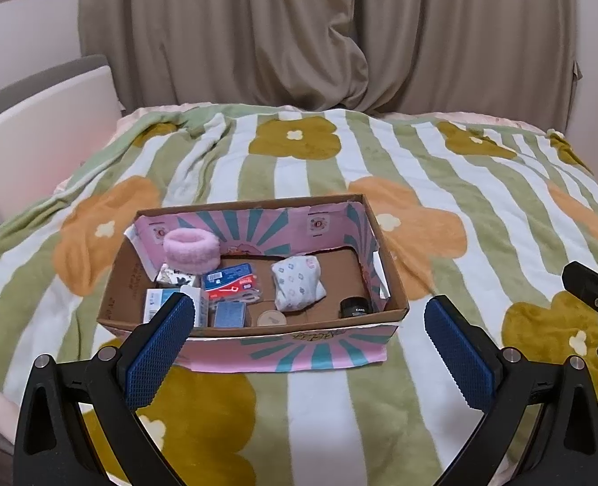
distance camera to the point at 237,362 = 27.8 centimeters.
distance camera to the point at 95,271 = 38.4 centimeters.
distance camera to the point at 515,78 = 74.7 centimeters.
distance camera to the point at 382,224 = 43.3 centimeters.
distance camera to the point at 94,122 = 69.0 centimeters.
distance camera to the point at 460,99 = 88.0 centimeters.
